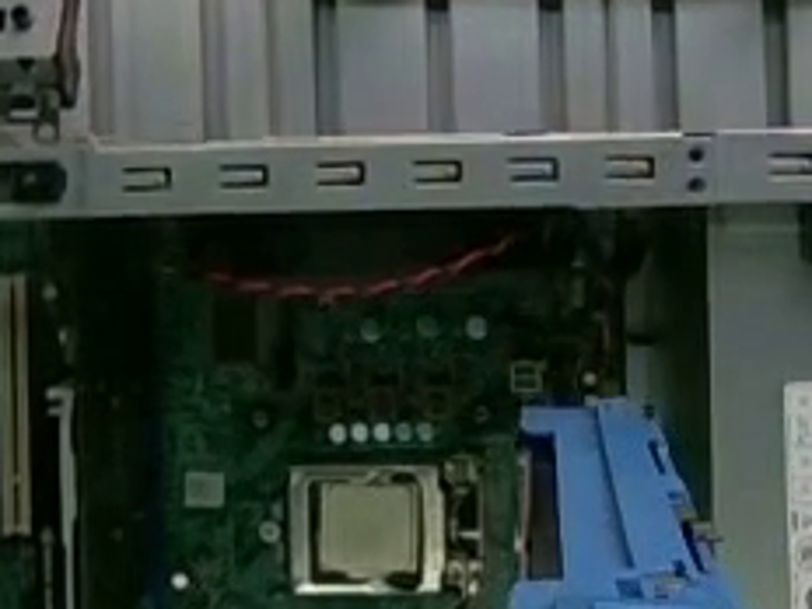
Is the square silver processor too wide for a parallel gripper with a 0.12m stroke? Reply YES or NO. NO
Image-space vertical direction needed to move the square silver processor onto the green motherboard at (264, 425): up or down? up
